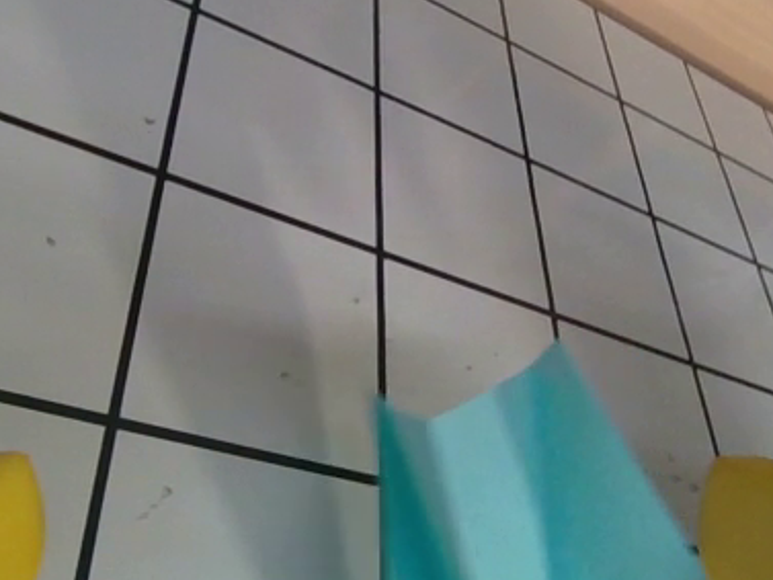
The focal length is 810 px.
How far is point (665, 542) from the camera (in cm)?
23.5
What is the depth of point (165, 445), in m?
0.254
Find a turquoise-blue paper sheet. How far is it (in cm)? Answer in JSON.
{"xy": [540, 570], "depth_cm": 25.7}
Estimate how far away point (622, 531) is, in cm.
24.4
